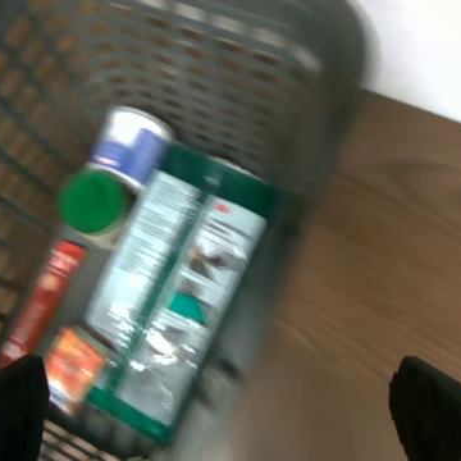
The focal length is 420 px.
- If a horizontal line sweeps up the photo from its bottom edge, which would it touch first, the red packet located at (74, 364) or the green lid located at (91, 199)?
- the red packet
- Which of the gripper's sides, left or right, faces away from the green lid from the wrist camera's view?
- right
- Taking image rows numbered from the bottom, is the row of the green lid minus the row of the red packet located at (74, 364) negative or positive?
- positive
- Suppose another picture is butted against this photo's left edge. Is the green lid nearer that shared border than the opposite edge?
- yes
